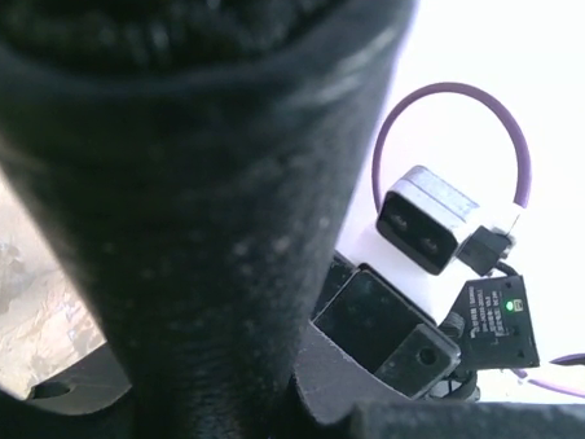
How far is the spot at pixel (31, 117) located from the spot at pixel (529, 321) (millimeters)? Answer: ~316 millimetres
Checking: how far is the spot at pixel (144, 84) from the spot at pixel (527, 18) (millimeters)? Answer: ~780 millimetres
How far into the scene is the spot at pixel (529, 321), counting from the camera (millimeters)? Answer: ~303 millimetres
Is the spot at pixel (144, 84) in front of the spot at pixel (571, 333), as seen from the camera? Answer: yep
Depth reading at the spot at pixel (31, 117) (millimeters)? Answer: ~37 millimetres
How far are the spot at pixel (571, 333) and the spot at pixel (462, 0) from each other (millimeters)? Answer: ~522 millimetres
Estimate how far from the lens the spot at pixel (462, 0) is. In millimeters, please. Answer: ~709 millimetres
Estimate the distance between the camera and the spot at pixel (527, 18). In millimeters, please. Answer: ~694 millimetres
